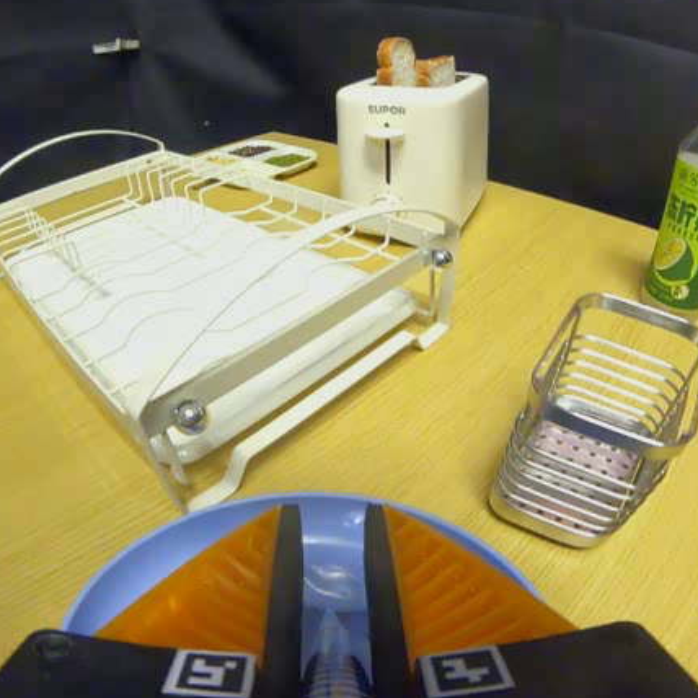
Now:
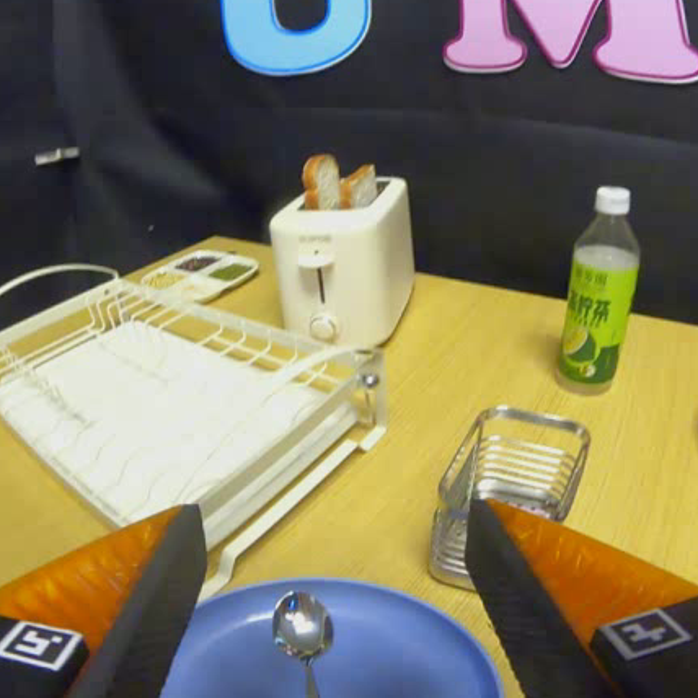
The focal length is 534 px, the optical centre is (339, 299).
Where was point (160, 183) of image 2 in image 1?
[222, 77]
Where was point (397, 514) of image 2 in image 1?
[452, 428]
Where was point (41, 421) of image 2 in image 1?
[53, 296]
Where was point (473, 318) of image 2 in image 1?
[549, 229]
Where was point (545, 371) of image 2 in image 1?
[629, 290]
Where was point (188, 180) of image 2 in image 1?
[251, 75]
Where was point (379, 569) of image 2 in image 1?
[427, 493]
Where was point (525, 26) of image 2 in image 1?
out of view
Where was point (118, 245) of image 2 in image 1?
[170, 134]
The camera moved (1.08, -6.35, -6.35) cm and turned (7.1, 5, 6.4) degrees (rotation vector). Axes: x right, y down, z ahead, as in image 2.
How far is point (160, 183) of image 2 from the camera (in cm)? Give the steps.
Same point in image 1: (222, 77)
Lens distortion: too large to triangulate
Depth ≈ 103.9 cm
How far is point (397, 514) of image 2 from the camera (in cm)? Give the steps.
Same point in image 1: (452, 428)
Lens distortion: too large to triangulate
Depth ≈ 37.1 cm
